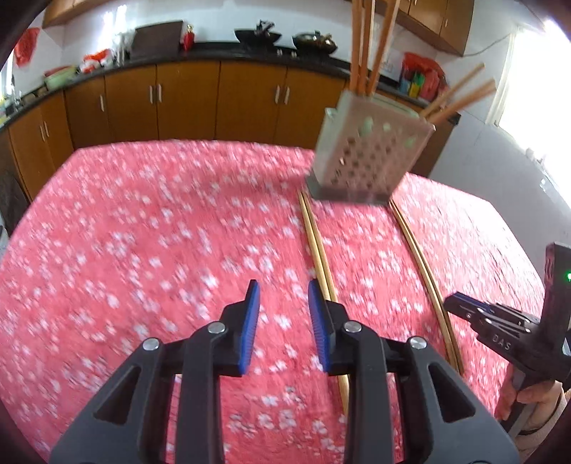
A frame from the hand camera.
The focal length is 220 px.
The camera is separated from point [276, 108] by 1176 millimeters.
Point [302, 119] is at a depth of 1259 millimeters.
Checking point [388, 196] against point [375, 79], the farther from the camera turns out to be point [388, 196].
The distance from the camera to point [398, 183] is 278 millimeters.
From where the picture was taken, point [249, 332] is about 79 millimeters away.
